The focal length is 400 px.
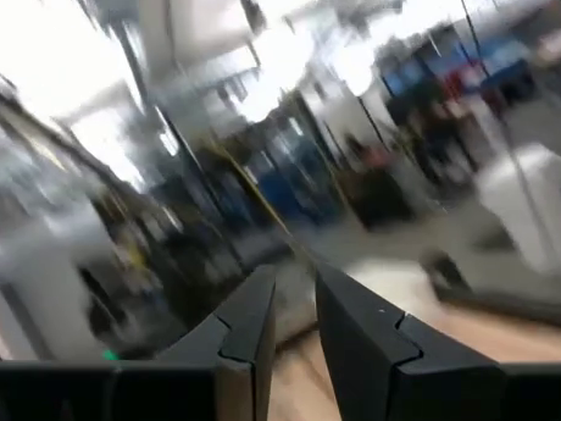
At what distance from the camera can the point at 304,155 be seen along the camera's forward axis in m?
4.569

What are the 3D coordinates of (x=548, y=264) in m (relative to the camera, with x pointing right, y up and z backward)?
(1.416, -0.284, -2.136)

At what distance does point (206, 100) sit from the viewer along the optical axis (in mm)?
4170

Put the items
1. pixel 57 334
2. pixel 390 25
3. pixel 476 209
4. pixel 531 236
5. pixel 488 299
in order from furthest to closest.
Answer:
pixel 390 25 > pixel 476 209 > pixel 57 334 > pixel 531 236 > pixel 488 299

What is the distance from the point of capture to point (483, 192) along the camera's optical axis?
228.5 centimetres

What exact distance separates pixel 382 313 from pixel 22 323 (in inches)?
149.08

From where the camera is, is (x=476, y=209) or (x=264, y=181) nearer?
(x=476, y=209)

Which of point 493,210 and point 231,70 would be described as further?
point 231,70

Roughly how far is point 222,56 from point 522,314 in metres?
4.206

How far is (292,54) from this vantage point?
14.225 feet

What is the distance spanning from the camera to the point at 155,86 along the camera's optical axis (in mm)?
3960

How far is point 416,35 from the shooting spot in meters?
4.154

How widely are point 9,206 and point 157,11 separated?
6.898ft

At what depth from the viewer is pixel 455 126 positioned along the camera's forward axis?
13.924ft

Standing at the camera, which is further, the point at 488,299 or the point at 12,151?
the point at 12,151

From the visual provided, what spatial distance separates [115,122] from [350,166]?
254.1cm

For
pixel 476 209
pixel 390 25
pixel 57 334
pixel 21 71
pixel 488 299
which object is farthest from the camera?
pixel 390 25

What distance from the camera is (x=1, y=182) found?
124.72 inches

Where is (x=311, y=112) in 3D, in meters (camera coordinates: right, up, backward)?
(0.347, 1.107, -4.500)

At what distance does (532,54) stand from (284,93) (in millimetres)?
2434

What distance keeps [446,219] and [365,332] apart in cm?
438.0

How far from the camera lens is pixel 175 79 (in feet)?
13.346

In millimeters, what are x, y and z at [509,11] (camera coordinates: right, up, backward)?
(2166, 1887, -3808)
